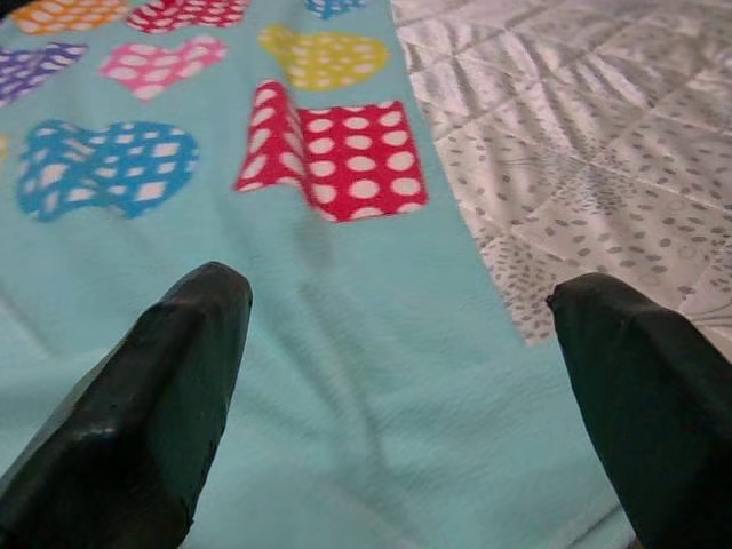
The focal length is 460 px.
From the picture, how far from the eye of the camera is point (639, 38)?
1.605 ft

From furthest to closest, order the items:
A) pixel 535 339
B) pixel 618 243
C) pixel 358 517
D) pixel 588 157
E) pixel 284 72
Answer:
1. pixel 284 72
2. pixel 588 157
3. pixel 618 243
4. pixel 535 339
5. pixel 358 517

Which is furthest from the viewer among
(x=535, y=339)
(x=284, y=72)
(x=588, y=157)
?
(x=284, y=72)

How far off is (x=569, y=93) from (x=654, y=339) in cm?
40.3

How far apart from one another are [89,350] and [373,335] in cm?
13.3

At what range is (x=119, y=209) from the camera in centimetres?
29.9

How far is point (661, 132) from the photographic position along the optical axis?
359 millimetres

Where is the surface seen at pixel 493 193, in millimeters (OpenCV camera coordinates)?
(86, -53, 314)

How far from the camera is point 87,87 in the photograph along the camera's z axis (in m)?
0.43

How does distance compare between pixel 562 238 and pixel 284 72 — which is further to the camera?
pixel 284 72

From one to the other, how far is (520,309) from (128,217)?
245 millimetres

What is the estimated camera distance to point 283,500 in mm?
171

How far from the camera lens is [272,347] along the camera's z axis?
0.22m

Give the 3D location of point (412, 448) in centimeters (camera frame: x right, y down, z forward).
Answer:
(1.8, 7.0, 18.3)

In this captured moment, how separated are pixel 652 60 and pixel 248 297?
50.8cm

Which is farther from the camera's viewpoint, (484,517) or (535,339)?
(535,339)

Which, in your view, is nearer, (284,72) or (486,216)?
(486,216)

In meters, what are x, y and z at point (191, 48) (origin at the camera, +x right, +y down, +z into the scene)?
(-0.188, -0.238, 0.491)

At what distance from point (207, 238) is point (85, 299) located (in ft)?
0.24

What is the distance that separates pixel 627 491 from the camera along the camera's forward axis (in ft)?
0.25

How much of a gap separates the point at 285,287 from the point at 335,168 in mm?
121

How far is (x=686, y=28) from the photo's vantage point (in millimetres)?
501

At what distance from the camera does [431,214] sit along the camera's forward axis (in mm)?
295
